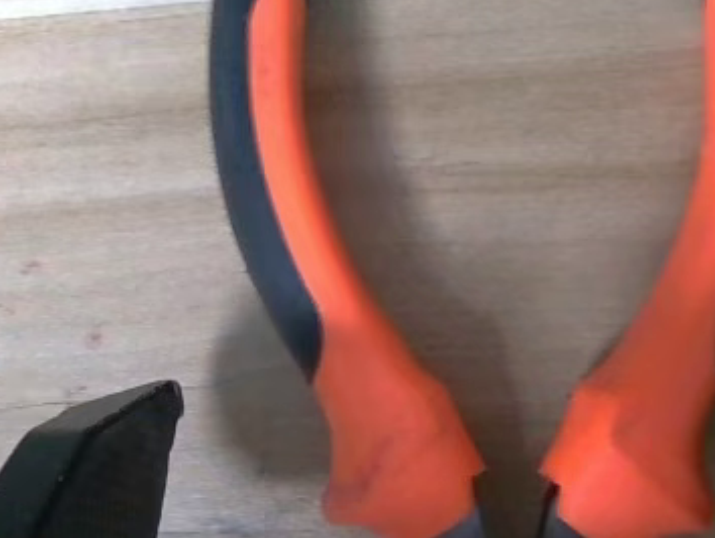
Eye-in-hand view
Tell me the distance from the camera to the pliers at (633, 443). 8.9 cm.
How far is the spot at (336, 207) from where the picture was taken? 11.4 cm.
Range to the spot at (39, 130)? 12.2 cm.
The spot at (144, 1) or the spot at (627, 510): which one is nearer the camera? The spot at (627, 510).
